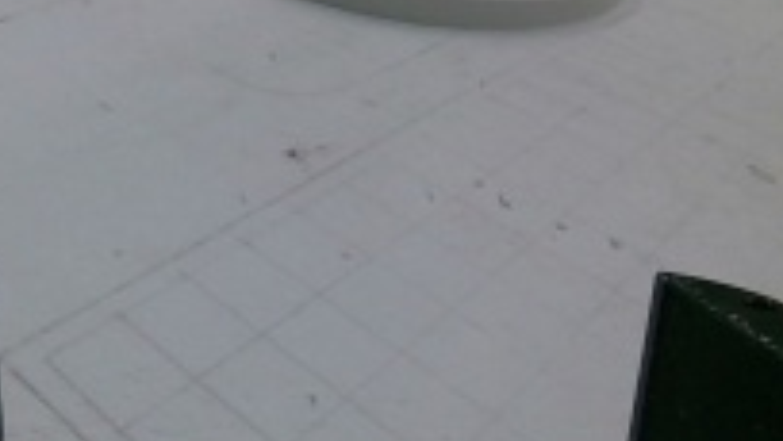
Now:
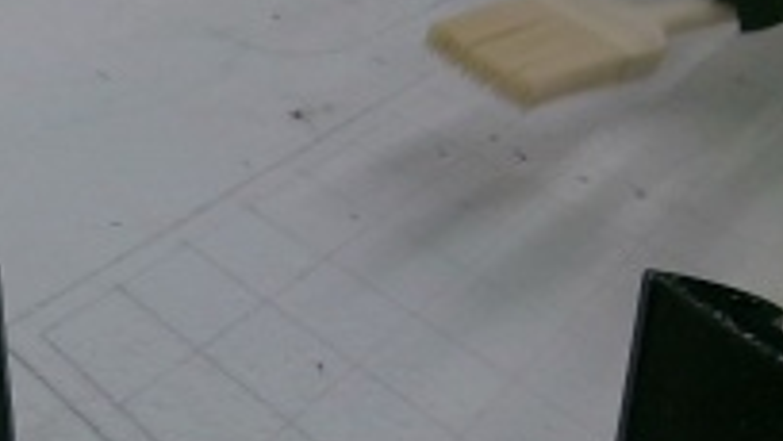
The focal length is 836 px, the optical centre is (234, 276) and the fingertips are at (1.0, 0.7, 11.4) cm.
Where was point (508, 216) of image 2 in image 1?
[491, 260]
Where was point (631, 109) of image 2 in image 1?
[607, 162]
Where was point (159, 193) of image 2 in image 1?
[159, 225]
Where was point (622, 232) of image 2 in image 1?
[597, 280]
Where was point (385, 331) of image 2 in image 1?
[374, 367]
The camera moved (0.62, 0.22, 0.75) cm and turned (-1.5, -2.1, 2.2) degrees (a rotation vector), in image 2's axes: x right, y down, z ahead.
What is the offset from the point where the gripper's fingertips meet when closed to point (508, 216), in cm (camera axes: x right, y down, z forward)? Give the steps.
Same point in image 1: (491, 260)
Lens distortion: small
Corrected for the turn = (491, 260) rotated by (1.5, 2.1, -2.2) degrees = (524, 227)
Shift in x = 524 − 508 = 16 px
Pixels from centre = 524 − 234 = 290 px
Depth = (focal length × move right − pixels from centre × move ahead) ÷ shift = (836 × 0.62 − 290 × 0.75) ÷ 16 = (518.32 − 217.5) ÷ 16 = 300.82 ÷ 16 = 18.8 cm
Right of the camera = (x − centre x) × depth ÷ focal length = (508 − 234) × 18.8 ÷ 836 = 6.2 cm
Down from the camera = (y − centre y) × depth ÷ focal length = (216 − 276) × 18.8 ÷ 836 = -1.3 cm
From the fingertips = (right, down, depth) − fingertips = (6.2, -1.3, 18.8) − (1.0, 0.7, 11.4) = (5.2, -2.0, 7.4) cm
Between the fingers? no
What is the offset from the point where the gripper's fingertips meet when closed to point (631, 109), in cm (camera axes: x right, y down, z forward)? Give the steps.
Same point in image 1: (607, 162)
Lens distortion: small
Corrected for the turn = (607, 162) rotated by (1.5, 2.1, -2.2) degrees = (641, 122)
Shift in y = 122 − 109 = 13 px
Pixels from centre = 122 − 276 = -154 px
Depth = (focal length × move down − pixels from centre × move ahead) ÷ shift = (836 × 0.22 − (-154) × 0.75) ÷ 13 = (183.92 − (-115.5)) ÷ 13 = 299.42 ÷ 13 = 23.0 cm
Right of the camera = (x − centre x) × depth ÷ focal length = (631 − 234) × 23.0 ÷ 836 = 10.9 cm
Down from the camera = (y − centre y) × depth ÷ focal length = (109 − 276) × 23.0 ÷ 836 = -4.6 cm
From the fingertips = (right, down, depth) − fingertips = (10.9, -4.6, 23.0) − (1.0, 0.7, 11.4) = (9.9, -5.3, 11.6) cm
Between the fingers? no
